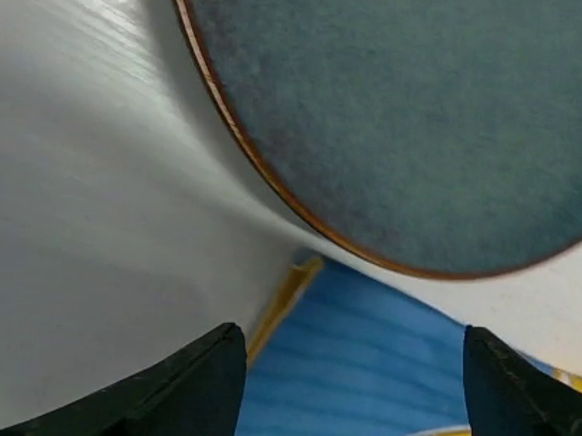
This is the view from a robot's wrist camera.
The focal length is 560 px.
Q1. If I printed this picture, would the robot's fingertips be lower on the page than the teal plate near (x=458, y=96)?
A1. Yes.

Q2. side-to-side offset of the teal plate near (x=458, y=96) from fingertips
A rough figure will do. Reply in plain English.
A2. To line the gripper up with the teal plate near (x=458, y=96), it needs to move 3 centimeters right.

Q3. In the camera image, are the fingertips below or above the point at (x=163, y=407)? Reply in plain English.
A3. The fingertips appear above the point at (x=163, y=407) in the camera image.

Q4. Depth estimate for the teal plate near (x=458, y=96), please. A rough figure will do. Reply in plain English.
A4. The camera sees the teal plate near (x=458, y=96) at a depth of 18 centimeters.

